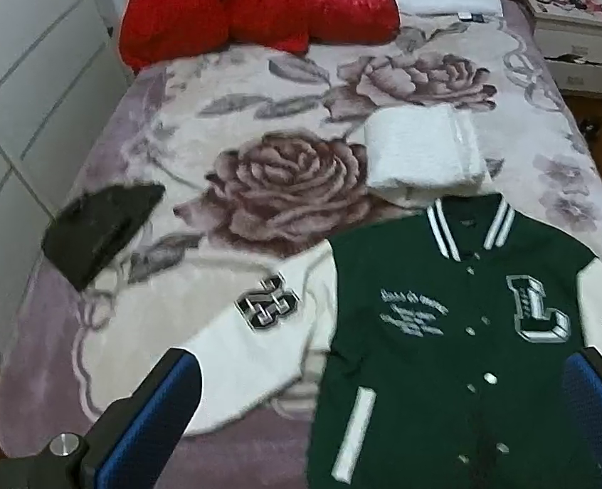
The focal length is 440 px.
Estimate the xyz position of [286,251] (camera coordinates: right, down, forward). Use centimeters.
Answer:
(-2.9, 1.4, 86.0)

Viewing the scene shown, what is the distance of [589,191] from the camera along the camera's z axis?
838 mm

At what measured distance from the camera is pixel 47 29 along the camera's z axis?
1.41 meters

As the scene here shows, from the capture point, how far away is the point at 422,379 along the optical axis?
647 millimetres

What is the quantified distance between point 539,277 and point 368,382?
1.187ft

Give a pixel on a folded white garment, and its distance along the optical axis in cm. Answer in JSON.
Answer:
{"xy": [425, 156], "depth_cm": 83.7}

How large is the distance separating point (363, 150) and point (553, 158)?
46.0 centimetres

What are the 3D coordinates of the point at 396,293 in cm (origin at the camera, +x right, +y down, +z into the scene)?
(16.2, 8.5, 74.0)

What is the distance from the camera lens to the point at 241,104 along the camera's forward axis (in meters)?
1.17

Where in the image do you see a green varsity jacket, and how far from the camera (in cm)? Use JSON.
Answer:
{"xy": [450, 366], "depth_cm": 64.9}

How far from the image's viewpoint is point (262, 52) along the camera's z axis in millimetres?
1312

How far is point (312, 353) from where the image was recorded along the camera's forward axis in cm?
72.2

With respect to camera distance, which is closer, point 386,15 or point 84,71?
point 386,15

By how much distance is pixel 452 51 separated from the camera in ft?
3.90

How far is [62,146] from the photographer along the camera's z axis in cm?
165.0

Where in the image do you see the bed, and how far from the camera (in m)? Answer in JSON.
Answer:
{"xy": [179, 139], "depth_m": 1.130}

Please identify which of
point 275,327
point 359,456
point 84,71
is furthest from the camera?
point 84,71

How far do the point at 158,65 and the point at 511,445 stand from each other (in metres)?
1.49

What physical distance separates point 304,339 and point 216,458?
0.833ft
